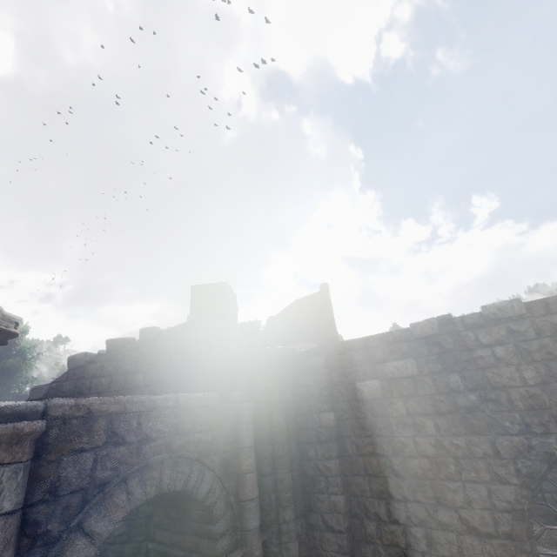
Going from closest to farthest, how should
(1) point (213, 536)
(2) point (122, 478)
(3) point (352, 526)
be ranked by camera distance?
(2) point (122, 478)
(1) point (213, 536)
(3) point (352, 526)

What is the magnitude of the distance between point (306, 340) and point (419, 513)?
35877 millimetres

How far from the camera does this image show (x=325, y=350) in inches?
326

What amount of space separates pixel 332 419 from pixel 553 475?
441 inches

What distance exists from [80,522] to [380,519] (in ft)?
19.4

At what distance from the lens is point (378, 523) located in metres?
6.25

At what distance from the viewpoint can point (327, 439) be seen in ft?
23.6

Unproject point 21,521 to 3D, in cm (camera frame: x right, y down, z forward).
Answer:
(-321, 303, 347)

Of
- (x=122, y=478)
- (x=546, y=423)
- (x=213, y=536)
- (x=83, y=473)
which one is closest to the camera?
(x=83, y=473)

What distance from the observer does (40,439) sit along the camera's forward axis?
3850 millimetres

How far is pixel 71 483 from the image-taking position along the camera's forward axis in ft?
13.0

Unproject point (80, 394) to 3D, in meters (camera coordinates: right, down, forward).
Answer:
(-6.34, 3.72, 8.91)

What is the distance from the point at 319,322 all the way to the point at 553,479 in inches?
1253

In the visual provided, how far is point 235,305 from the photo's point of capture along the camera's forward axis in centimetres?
1029

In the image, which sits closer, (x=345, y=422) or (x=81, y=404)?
(x=81, y=404)

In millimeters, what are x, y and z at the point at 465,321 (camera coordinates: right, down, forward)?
(4229, 976, 6309)

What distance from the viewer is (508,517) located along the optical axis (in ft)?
16.5

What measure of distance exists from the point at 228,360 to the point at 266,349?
1292 mm

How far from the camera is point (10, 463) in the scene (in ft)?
11.1

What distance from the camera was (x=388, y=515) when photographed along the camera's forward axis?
6.17 metres

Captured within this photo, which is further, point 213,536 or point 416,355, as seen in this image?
point 416,355

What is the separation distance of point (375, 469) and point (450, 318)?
4.05 meters

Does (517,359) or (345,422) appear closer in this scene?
(517,359)
